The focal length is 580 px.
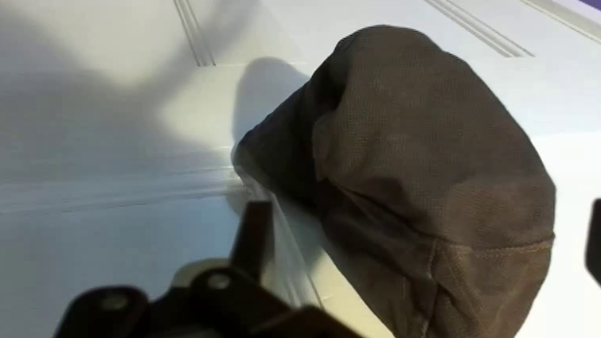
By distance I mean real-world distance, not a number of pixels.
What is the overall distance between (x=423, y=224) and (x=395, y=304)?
59mm

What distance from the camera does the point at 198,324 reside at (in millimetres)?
112

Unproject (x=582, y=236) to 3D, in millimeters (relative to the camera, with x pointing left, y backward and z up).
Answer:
(-213, -436, -51)

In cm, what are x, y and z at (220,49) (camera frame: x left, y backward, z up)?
(8.6, -62.7, 12.8)

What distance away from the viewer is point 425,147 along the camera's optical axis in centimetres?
28.2

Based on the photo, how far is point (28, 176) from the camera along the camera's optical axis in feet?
1.317

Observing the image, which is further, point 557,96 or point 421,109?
point 557,96

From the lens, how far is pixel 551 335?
1.153 feet

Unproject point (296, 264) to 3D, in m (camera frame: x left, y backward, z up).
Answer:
(0.002, -0.360, -0.059)

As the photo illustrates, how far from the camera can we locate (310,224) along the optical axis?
385 millimetres

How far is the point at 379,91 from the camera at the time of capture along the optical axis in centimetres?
30.2

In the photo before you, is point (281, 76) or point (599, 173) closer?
point (599, 173)

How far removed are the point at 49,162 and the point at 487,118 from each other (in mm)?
300

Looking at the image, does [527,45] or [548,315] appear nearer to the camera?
[548,315]

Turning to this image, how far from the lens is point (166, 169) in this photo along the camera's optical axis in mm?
425

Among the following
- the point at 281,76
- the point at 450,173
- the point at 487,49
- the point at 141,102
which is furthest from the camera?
the point at 487,49

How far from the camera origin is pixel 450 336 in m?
0.273

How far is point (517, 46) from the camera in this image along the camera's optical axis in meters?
0.717

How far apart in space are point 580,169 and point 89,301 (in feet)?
1.649

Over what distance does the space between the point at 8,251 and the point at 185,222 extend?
0.107 m

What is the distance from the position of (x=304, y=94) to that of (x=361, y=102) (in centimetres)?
11.5

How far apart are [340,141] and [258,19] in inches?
17.87

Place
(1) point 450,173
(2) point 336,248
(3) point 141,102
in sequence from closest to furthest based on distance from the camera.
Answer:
1. (1) point 450,173
2. (2) point 336,248
3. (3) point 141,102
